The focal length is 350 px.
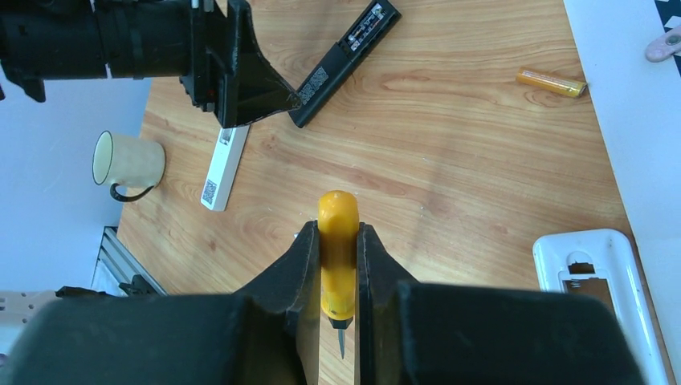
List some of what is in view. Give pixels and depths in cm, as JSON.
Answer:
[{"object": "cream mug", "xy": [128, 161], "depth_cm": 54.3}, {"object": "yellow-handled screwdriver", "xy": [337, 216], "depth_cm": 12.4}]

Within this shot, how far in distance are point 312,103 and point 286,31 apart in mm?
130

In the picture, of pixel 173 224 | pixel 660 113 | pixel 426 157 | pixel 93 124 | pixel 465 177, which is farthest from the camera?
pixel 93 124

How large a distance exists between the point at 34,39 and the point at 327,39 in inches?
9.99

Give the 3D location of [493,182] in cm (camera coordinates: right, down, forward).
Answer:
(11.5, -0.6, 25.3)

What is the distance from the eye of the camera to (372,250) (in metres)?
0.108

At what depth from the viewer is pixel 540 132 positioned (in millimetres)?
237

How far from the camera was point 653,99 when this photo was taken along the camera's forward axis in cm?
19.8

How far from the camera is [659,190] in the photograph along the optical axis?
0.190m

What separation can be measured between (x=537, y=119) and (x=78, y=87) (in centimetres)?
74.7

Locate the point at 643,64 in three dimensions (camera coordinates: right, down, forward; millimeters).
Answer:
(182, -75, 203)

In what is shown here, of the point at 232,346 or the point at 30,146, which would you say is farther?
the point at 30,146

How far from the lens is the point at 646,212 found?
19.1 centimetres

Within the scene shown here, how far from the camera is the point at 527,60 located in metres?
0.247

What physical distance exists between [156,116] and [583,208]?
67.0 centimetres

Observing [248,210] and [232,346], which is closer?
[232,346]

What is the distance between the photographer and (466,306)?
1.33 inches

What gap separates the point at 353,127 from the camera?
1.120 feet
